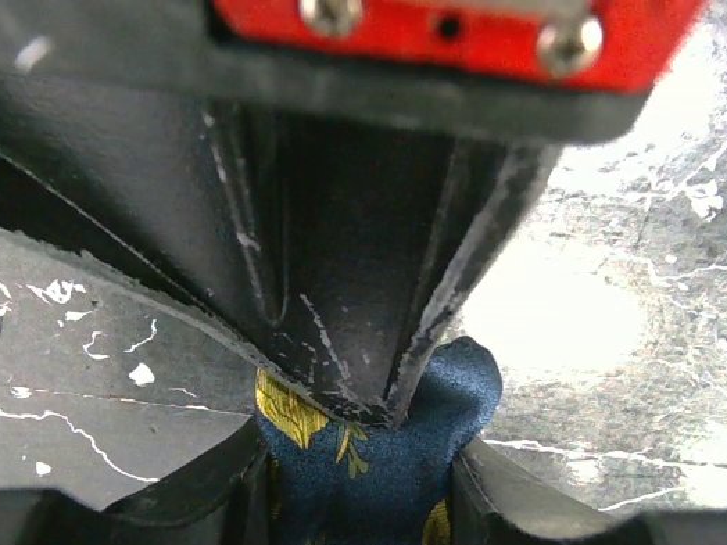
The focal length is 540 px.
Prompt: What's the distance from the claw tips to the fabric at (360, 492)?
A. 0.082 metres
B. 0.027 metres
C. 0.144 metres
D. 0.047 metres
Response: D

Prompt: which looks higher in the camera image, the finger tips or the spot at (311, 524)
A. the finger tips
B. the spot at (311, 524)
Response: A

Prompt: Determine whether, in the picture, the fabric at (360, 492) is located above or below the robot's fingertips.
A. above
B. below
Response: B

